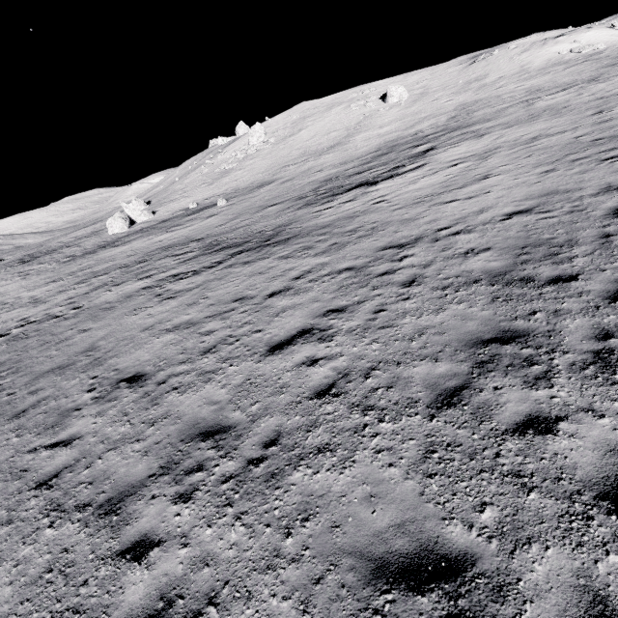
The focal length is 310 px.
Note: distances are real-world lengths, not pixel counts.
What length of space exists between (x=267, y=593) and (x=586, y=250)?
30.3ft

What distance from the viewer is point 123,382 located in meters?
8.55

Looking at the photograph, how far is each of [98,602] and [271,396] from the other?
11.9 feet

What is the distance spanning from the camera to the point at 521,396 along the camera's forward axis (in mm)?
4637

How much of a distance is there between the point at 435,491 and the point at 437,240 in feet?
27.0

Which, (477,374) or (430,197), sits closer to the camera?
(477,374)

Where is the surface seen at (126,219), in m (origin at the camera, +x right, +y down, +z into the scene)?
(-23.91, -11.67, 40.38)

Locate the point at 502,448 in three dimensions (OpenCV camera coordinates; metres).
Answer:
(2.56, 1.84, 4.08)

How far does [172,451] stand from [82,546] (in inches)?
66.8

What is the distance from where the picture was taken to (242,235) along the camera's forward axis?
19.1 meters

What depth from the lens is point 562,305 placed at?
601 centimetres

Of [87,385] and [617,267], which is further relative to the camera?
[87,385]

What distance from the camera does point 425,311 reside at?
7.18 metres

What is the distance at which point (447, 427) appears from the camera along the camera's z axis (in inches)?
180

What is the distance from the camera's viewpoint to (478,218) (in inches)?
423

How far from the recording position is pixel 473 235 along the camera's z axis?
980 centimetres

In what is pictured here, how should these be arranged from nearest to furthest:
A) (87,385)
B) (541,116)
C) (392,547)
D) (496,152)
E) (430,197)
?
(392,547)
(87,385)
(430,197)
(496,152)
(541,116)

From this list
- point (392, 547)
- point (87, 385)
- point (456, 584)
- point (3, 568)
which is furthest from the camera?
point (87, 385)

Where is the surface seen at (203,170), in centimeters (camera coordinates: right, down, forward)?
(-1956, -2563, 5716)

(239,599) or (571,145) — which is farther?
(571,145)

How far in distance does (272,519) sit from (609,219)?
10.7 meters

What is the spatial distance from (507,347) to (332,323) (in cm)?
379

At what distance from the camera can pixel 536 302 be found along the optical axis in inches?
248
